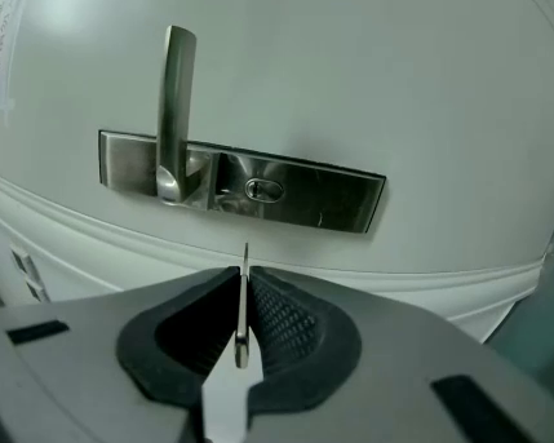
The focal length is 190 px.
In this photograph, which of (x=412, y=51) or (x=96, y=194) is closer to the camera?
(x=412, y=51)

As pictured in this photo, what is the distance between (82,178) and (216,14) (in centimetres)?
26.4

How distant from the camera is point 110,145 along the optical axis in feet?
0.51

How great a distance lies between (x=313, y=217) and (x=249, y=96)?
0.445 ft

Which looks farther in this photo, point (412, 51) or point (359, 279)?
point (359, 279)

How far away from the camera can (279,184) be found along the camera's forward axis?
0.18 metres

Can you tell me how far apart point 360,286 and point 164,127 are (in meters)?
0.29

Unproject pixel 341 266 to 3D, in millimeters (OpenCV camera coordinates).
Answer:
(82, 59, 251)

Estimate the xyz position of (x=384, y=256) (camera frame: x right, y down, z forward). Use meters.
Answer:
(0.137, 0.048, 0.246)

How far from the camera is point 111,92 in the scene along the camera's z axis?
0.443 feet

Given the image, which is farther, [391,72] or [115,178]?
[115,178]

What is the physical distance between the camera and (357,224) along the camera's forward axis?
8.32 inches

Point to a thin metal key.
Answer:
[244,305]

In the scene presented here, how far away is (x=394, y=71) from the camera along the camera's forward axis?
0.474 feet

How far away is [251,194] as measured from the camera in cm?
18.8

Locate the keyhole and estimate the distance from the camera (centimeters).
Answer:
(264, 190), 18.6 centimeters

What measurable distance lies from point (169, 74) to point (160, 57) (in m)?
0.09

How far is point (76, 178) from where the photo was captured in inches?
7.09

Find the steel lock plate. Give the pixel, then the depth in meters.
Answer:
(332, 196), 0.194 meters

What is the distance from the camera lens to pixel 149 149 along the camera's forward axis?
16.1cm
